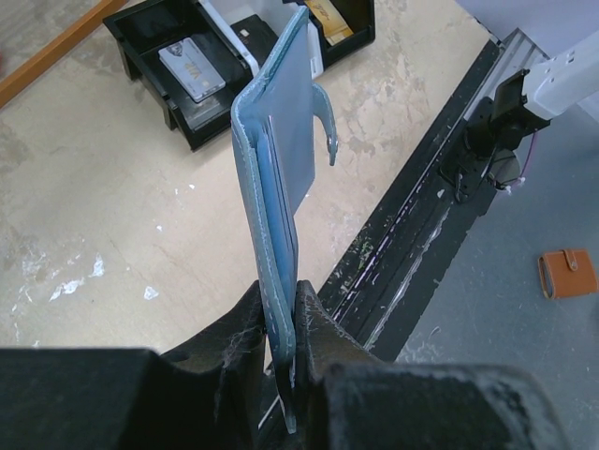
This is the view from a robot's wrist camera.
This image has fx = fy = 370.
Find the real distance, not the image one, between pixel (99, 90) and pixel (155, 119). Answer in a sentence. distance from pixel (99, 90) to pixel (155, 119) is roughly 8.3 cm
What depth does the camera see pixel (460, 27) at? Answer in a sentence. Pixel (460, 27) has a depth from the camera of 70.5 cm.
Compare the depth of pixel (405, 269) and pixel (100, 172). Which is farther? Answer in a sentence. Of pixel (405, 269) and pixel (100, 172), the one with the larger depth is pixel (405, 269).
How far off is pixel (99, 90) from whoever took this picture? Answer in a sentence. Pixel (99, 90) sits 49.4 cm from the camera.
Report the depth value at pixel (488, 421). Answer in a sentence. In this image, the depth of pixel (488, 421) is roughly 3.0 cm.
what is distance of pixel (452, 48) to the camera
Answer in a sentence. From where the picture was taken, pixel (452, 48) is about 68.8 cm away.
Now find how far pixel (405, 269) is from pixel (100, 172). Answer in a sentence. The direct distance between pixel (100, 172) and pixel (405, 269) works out to 45.2 cm.
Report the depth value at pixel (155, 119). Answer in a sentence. By my estimate, pixel (155, 119) is 50.7 cm from the camera.
